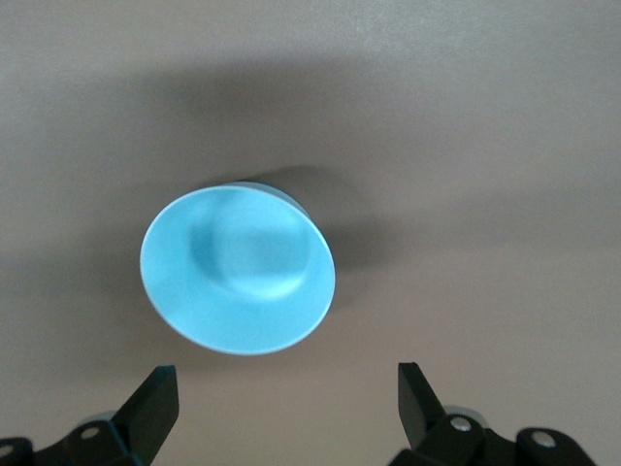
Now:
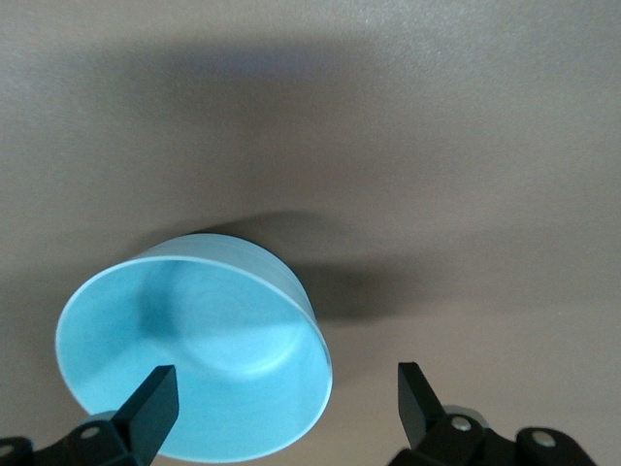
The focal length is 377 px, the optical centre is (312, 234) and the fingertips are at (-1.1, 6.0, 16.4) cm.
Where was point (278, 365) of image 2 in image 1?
[294, 288]
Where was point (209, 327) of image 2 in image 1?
[242, 258]
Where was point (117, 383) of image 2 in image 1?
[178, 300]
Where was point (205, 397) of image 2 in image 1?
[239, 313]
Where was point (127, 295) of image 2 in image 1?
[184, 230]
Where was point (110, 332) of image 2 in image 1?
[172, 258]
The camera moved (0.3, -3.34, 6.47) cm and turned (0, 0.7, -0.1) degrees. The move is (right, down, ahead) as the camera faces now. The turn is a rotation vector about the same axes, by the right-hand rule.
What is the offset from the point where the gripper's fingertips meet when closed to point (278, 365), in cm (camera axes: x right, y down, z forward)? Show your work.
Match in image 1: (294, 288)
Lens distortion: small
With the camera's turn undone = (294, 288) rotated by (0, -0.7, 0.1) degrees = (289, 288)
Parallax in y = 288 - 365 = -77 px
Pixels from centre = 288 - 234 = 54 px
Depth = (focal length * move down - pixels from centre * move ahead) / parallax = (377 * (-3.34) - 54 * 6.47) / (-77) = (-1259.18 - 349.38) / (-77) = -1608.56 / (-77) = 20.9 cm
Right of the camera = (x - centre x) * depth / focal length = (278 - 312) * 20.9 / 377 = -1.9 cm
Down from the camera = (y - centre y) * depth / focal length = (365 - 234) * 20.9 / 377 = 7.3 cm
Offset = (right, down, depth) - fingertips = (-1.9, 7.3, 20.9) - (-1.1, 6.0, 16.4) = (-0.8, 1.3, 4.5) cm
Would closing now pinch that exact spot? no
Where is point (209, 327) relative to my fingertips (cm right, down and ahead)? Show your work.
Match in image 1: (242, 258)
Lens distortion: small
With the camera's turn undone = (242, 258) rotated by (0, -0.7, 0.1) degrees = (237, 258)
Parallax in y = 258 - 327 = -69 px
Pixels from centre = 258 - 234 = 24 px
Depth = (focal length * move down - pixels from centre * move ahead) / parallax = (377 * (-3.34) - 24 * 6.47) / (-69) = (-1259.18 - 155.28) / (-69) = -1414.46 / (-69) = 20.5 cm
Right of the camera = (x - centre x) * depth / focal length = (209 - 312) * 20.5 / 377 = -5.6 cm
Down from the camera = (y - centre y) * depth / focal length = (327 - 234) * 20.5 / 377 = 5.1 cm
Offset = (right, down, depth) - fingertips = (-5.6, 5.1, 20.5) - (-1.1, 6.0, 16.4) = (-4.5, -0.9, 4.1) cm
Would closing now pinch that exact spot? no
